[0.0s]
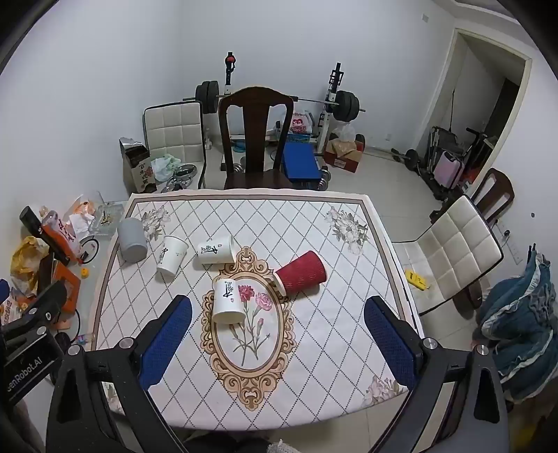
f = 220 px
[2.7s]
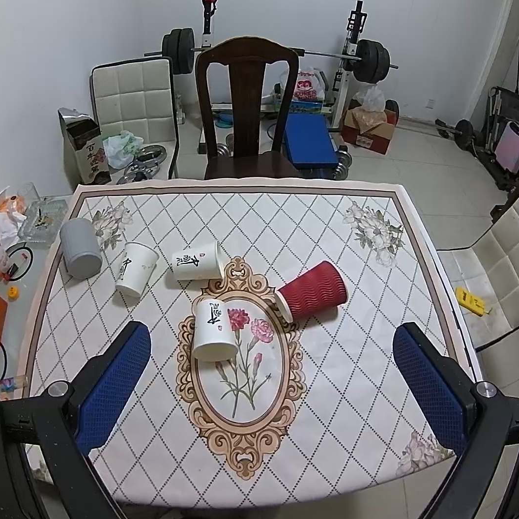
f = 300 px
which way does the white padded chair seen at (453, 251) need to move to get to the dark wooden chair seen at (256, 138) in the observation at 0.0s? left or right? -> left
